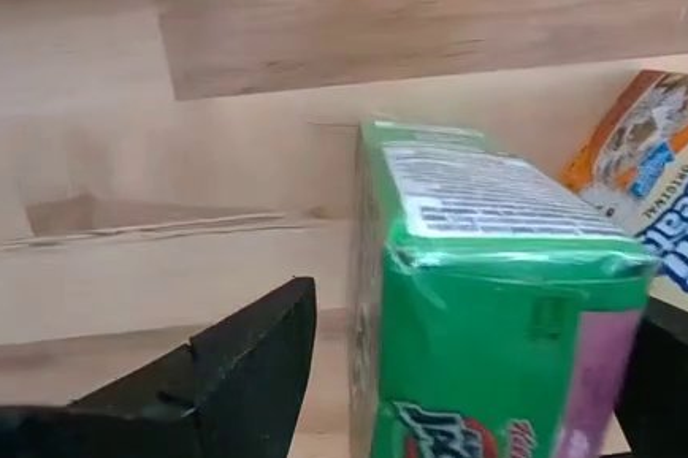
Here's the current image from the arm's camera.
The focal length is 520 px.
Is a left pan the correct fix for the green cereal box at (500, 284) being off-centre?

No

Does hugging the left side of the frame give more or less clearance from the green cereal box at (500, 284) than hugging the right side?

More

